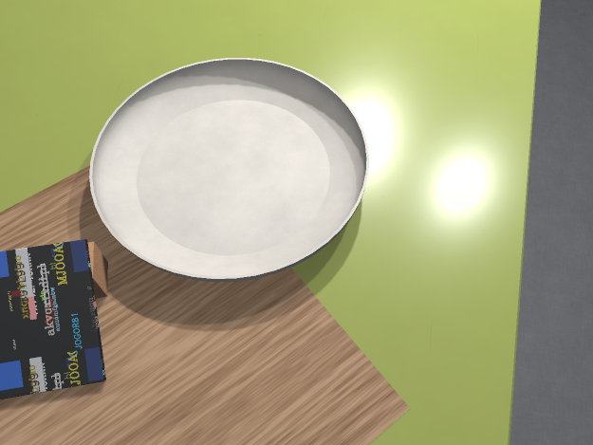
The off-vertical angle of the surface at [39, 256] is 63°.
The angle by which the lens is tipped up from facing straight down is 31°.
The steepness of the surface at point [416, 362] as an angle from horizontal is 0°.
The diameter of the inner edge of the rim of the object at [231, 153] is 9.0 inches.
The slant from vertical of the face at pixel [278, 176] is 90°.
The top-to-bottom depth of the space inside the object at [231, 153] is 1.0 inches.
